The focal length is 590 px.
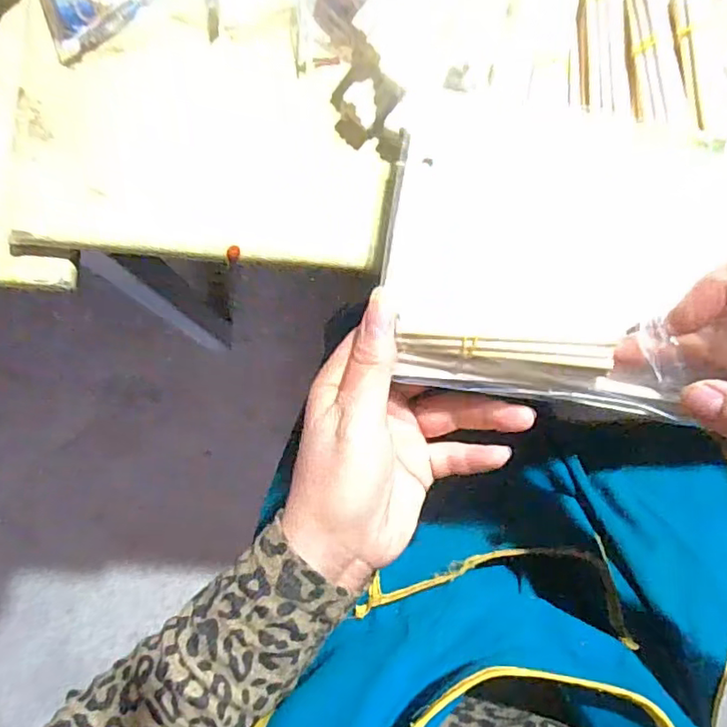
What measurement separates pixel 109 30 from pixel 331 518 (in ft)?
0.975

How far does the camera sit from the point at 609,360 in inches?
10.32

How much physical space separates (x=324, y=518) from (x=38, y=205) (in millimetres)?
247

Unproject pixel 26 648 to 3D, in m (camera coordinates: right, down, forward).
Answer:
(-0.578, 0.510, 1.042)

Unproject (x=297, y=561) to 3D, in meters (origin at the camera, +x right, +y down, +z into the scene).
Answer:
(-0.029, 0.096, 0.274)

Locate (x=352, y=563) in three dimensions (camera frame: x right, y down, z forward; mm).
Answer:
(-3, 101, 284)

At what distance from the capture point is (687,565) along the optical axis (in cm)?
43.6

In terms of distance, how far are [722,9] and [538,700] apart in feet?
1.274

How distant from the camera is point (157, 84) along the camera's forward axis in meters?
0.382

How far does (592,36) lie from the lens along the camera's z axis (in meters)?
0.332

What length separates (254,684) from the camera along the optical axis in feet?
0.939

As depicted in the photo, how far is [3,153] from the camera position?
37.9 cm

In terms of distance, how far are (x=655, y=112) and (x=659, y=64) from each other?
0.025 m

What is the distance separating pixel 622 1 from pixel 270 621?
367 mm

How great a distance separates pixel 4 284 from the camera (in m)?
0.371

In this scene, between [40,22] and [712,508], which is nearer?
[40,22]

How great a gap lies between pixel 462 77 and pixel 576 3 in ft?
0.249

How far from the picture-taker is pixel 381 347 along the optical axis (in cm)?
28.0

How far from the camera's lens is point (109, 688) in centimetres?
29.3
